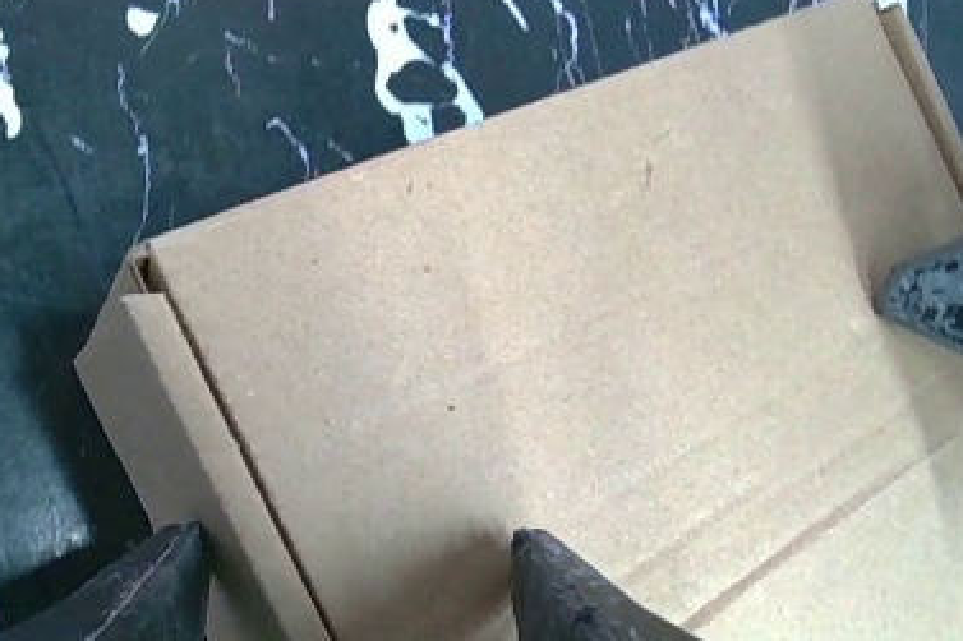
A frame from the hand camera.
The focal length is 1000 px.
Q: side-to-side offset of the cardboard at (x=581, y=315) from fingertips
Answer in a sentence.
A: It's 3.7 cm to the right.
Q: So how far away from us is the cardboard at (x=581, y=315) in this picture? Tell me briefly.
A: Looks like 16.3 cm.
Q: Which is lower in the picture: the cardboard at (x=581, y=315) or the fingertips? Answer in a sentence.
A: In the picture, the fingertips appear lower than the cardboard at (x=581, y=315).
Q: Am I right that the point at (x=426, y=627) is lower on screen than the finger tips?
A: Yes.
